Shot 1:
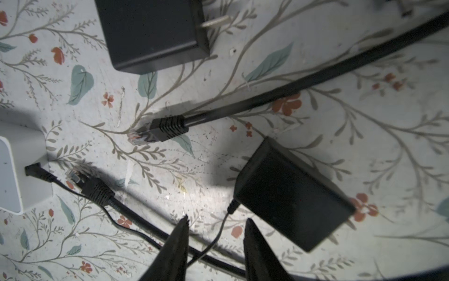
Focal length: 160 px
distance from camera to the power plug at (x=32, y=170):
13.2 centimetres
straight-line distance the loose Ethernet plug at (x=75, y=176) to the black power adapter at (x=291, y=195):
16.1 centimetres
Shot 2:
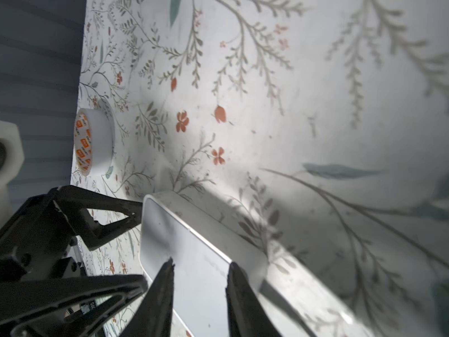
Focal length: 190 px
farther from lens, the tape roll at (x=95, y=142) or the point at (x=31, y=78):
the point at (x=31, y=78)
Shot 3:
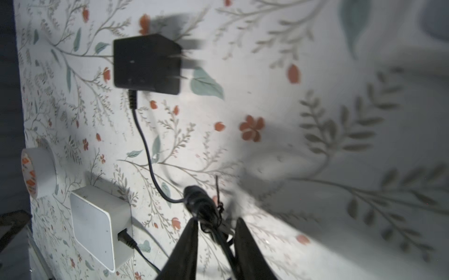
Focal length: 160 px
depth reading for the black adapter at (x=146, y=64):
10.7 centimetres
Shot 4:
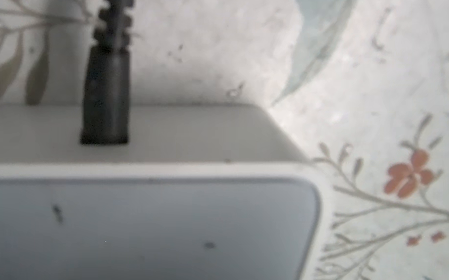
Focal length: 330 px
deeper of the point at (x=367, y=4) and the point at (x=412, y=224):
the point at (x=412, y=224)
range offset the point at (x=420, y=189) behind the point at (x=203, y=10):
3.8 centimetres
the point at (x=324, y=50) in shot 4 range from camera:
7.6 centimetres
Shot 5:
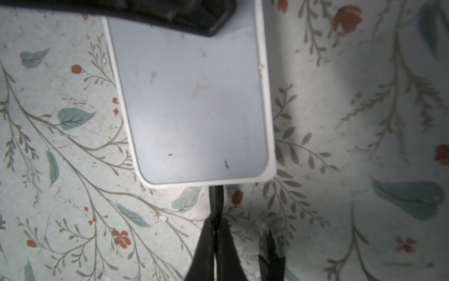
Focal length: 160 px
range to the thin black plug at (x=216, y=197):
8.5 centimetres
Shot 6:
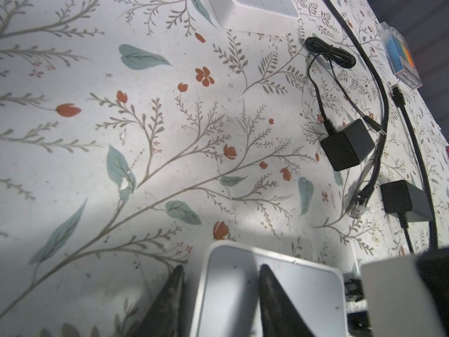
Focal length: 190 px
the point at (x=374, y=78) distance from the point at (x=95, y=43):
42.6 centimetres
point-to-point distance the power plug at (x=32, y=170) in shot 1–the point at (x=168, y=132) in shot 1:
13.2 centimetres
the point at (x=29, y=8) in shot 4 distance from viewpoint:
5.4 centimetres
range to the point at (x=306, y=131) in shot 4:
8.5 centimetres
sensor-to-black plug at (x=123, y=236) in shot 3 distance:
17.4 centimetres
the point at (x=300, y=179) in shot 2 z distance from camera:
10.1 centimetres
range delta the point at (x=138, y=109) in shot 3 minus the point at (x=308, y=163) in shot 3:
6.6 centimetres
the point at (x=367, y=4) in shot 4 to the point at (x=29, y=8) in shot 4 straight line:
6.6 centimetres
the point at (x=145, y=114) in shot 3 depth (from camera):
15.0 centimetres
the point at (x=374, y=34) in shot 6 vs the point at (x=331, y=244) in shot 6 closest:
the point at (x=331, y=244) in shot 6
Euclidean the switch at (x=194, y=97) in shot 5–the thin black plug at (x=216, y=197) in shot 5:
5.0 centimetres
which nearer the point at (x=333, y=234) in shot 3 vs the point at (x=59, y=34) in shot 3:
the point at (x=333, y=234) in shot 3
